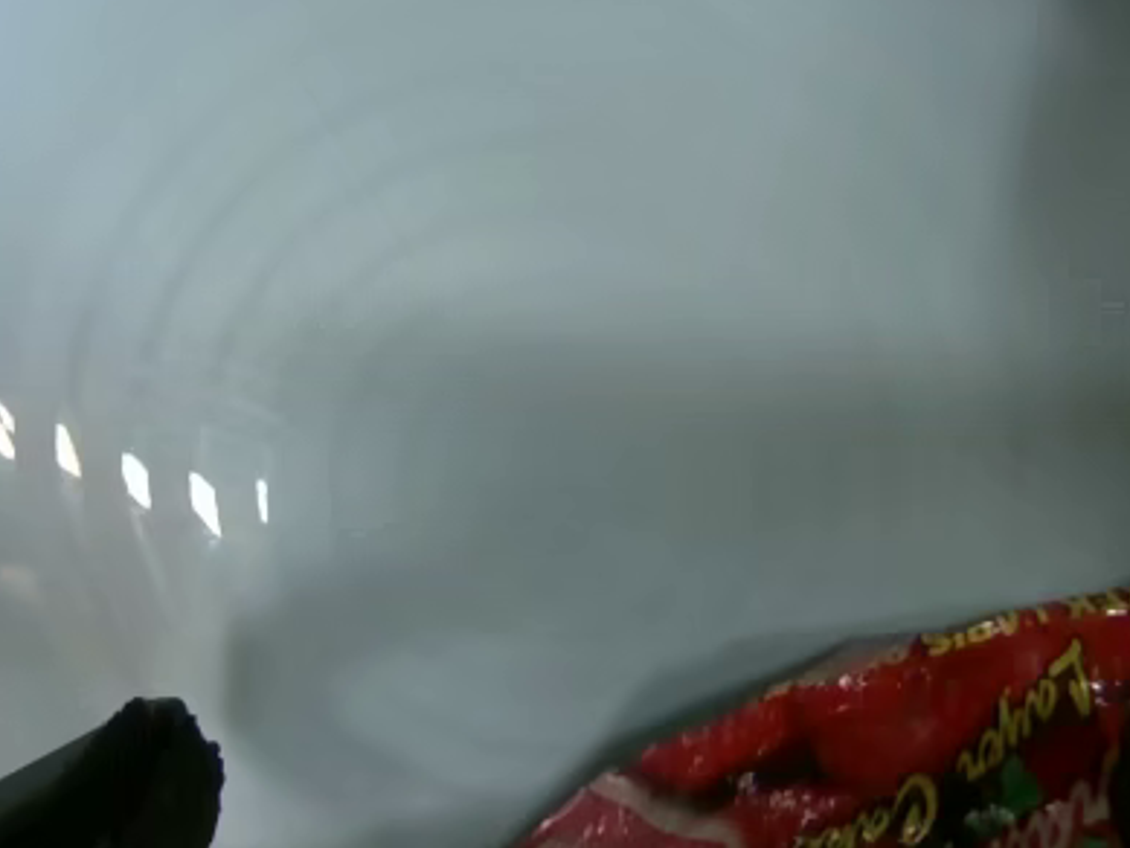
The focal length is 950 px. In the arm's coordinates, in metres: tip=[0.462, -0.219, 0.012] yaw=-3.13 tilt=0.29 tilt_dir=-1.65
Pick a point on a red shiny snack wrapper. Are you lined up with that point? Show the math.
Red shiny snack wrapper: pixel (881, 805)
Spot straight below the gripper: (657, 690)
Gap right in the picture ≈ 0.023 m
Gap up in the picture ≈ -0.007 m
Picture right, in the arm's axes = (cos(yaw), sin(yaw)) = (cos(-3.13), sin(-3.13)) = (-1.000, -0.012)
Picture up, in the arm's axes = (-sin(yaw), cos(yaw)) = (0.012, -1.000)
Move = gap right * picture right + gap up * picture up = 0.023 * (-1.000, -0.012) + (-0.007) * (0.012, -1.000) = (-0.023, 0.007) m
Target = tip + move = (0.462, -0.219) + (-0.023, 0.007) = (0.439, -0.212) m
Distance to move = sqrt((-0.023)^2 + 0.007^2) = 0.024 m
Lined up (within 0.02 m)? 0.024 >= 0.02, so no
